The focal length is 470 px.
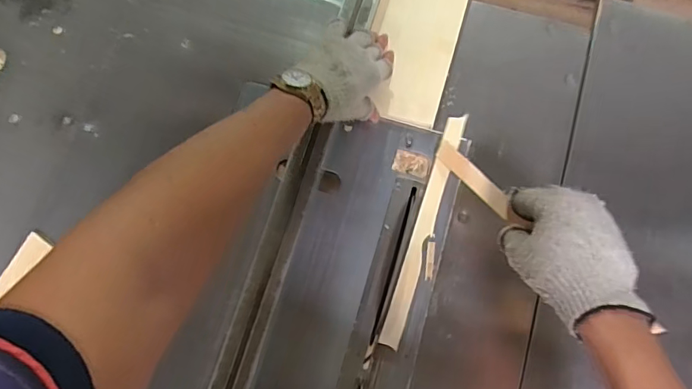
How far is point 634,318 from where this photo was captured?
0.331 meters

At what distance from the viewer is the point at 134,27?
0.620 meters

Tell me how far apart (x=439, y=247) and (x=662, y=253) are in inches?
10.02

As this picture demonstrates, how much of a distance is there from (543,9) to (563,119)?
28.64 inches

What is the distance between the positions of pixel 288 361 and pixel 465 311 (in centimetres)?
20.4

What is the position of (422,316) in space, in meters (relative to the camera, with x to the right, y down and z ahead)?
(0.085, 0.135, 0.528)

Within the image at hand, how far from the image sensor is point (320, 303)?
0.532 meters

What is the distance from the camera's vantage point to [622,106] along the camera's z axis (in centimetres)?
57.2

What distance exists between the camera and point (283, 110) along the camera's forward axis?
1.319 feet

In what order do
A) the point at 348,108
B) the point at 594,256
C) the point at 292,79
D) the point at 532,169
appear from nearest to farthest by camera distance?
1. the point at 594,256
2. the point at 292,79
3. the point at 348,108
4. the point at 532,169

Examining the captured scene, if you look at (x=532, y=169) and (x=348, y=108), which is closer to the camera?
(x=348, y=108)

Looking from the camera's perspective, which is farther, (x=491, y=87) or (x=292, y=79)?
(x=491, y=87)

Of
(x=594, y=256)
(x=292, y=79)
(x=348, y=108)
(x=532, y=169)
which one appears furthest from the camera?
(x=532, y=169)

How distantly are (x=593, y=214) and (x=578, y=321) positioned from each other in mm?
94

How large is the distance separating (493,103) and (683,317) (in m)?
0.318

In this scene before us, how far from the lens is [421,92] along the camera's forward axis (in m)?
0.580

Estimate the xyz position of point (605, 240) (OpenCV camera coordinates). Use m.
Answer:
(0.203, 0.036, 0.371)

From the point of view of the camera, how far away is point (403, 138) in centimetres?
57.6

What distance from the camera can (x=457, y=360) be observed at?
519 millimetres

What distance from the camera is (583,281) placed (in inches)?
13.75

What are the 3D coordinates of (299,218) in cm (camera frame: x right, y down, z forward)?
(-5.0, 2.6, 51.4)

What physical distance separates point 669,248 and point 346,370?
39.3 cm
